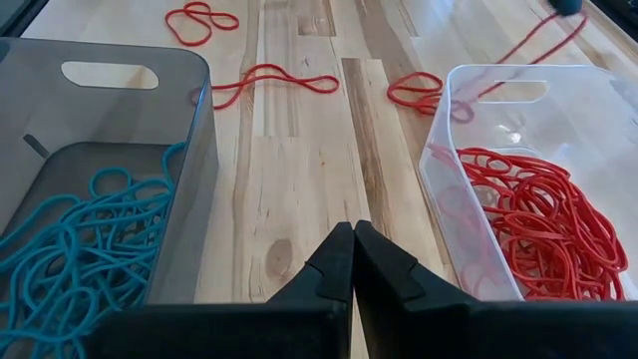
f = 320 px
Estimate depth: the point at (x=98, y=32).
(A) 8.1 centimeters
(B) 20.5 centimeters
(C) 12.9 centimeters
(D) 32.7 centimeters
(D)

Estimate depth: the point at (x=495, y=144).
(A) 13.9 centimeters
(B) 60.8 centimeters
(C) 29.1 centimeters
(C)

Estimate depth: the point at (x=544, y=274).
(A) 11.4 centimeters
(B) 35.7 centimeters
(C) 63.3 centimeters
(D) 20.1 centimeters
(D)

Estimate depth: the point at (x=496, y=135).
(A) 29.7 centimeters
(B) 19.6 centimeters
(A)

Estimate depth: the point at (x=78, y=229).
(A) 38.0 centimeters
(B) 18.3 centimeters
(B)

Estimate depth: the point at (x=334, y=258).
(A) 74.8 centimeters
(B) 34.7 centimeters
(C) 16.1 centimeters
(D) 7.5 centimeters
(D)

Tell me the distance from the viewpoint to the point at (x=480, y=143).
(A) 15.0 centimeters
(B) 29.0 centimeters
(B)

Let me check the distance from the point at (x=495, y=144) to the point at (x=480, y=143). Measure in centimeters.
1.4 centimeters

